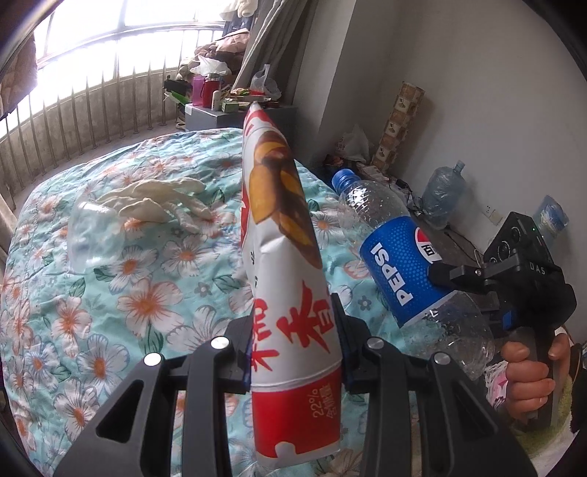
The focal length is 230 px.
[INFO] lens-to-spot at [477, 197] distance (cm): 126.4
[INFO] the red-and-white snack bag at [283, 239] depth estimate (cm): 8.4
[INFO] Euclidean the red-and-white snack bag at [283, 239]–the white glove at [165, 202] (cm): 25.5
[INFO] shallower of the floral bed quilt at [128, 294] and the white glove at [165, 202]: floral bed quilt
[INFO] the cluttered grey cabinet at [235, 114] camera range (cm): 95.7
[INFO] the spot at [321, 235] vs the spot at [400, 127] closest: spot at [321, 235]
